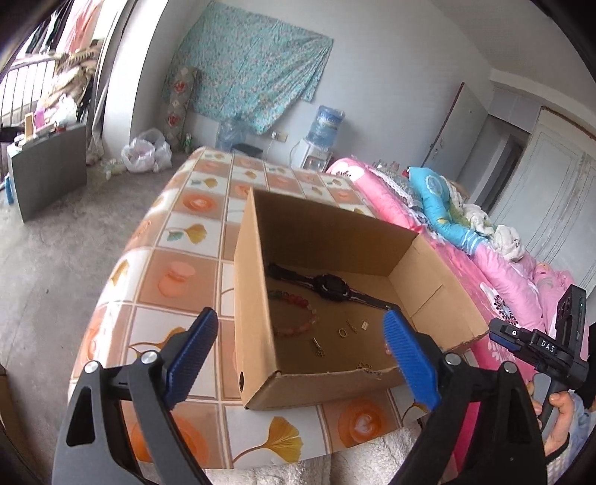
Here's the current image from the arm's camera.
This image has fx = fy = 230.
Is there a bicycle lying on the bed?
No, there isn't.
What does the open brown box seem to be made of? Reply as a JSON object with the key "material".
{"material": "cardboard"}
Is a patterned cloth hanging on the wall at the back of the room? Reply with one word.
Yes
Estimate, in the real 3D scene, the distance from the tiled table at pixel (x=178, y=231) to the blue quilt at pixel (x=439, y=208). Measure in cm. Reply in plain English.
Looks like 92.0 cm.
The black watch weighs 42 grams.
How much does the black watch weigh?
42 grams
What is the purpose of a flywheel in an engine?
It stores rotational energy to keep the engine turning smoothly.
